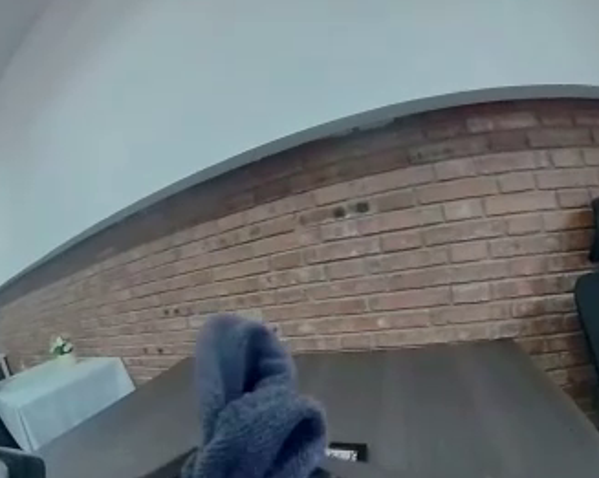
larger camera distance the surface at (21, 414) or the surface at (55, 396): surface at (55, 396)
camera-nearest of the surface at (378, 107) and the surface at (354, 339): surface at (378, 107)
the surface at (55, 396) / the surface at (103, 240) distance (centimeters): 78.4
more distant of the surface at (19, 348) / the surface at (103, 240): surface at (19, 348)
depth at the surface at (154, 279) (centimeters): 108.1
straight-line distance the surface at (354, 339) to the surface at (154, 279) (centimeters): 85.1
